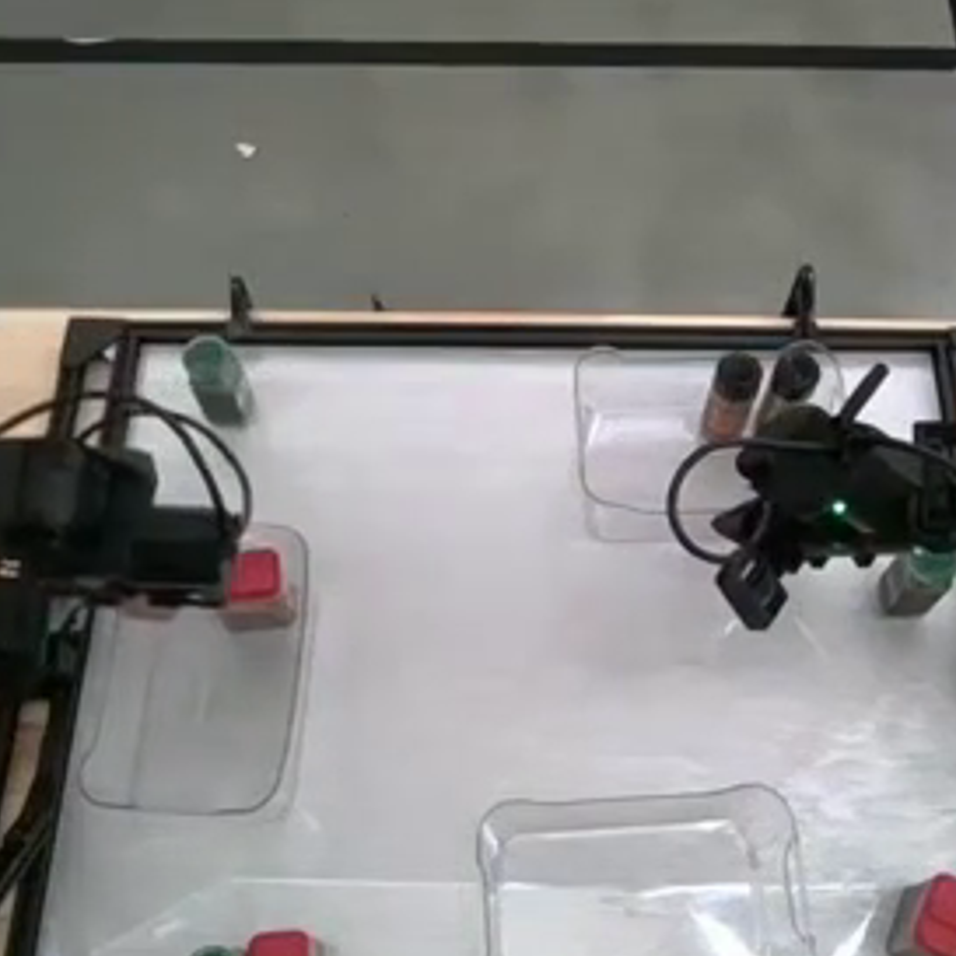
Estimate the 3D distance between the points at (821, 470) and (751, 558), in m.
0.11
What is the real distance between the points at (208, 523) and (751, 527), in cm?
38.8
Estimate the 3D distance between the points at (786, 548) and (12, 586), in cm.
57.9
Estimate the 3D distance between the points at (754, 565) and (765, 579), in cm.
1.4
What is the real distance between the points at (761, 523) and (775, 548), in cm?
2.6
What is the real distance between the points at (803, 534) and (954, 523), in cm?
13.0
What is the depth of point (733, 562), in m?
0.78
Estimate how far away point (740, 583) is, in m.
0.77
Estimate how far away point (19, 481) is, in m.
0.68
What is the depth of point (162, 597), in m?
0.88
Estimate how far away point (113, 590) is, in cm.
80.3
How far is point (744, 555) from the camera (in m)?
0.79
